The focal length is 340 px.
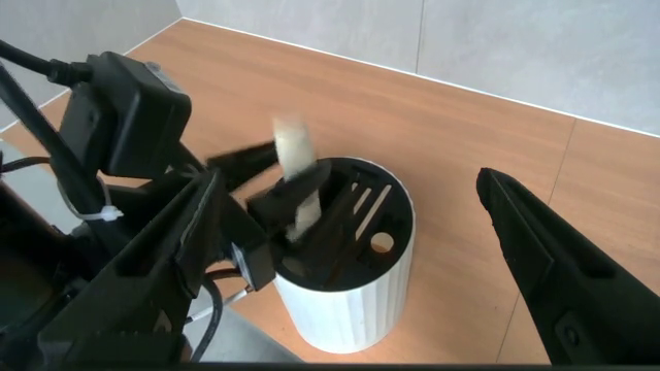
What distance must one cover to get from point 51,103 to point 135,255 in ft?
3.495

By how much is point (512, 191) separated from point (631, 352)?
0.175 feet

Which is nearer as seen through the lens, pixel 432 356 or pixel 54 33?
pixel 432 356

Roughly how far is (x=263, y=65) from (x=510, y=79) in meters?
0.592

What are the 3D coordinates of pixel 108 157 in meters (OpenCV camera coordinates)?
(-0.127, -0.015, 0.193)

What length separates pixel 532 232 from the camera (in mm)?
92

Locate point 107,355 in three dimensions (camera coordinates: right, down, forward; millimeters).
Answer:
(-39, 30, 58)

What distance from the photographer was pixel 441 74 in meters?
0.724

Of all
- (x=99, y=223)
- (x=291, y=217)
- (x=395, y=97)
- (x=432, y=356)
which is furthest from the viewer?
(x=395, y=97)

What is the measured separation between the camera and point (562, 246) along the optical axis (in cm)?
8.6

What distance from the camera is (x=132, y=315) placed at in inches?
2.62

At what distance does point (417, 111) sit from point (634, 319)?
67.4 centimetres

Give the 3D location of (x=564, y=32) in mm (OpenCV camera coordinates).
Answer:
(382, -246, 542)

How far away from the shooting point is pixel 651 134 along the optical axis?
0.581 meters

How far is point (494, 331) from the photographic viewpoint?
0.427 m

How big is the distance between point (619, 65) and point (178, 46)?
1072 mm

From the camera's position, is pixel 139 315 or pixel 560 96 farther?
pixel 560 96

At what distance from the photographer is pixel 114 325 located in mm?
63

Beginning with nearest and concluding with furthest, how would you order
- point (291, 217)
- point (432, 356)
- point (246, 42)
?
point (291, 217) < point (432, 356) < point (246, 42)

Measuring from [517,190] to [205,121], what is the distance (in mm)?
767

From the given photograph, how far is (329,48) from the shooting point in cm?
85.5

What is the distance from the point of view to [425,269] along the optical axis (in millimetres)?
488

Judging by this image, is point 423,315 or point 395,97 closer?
point 423,315
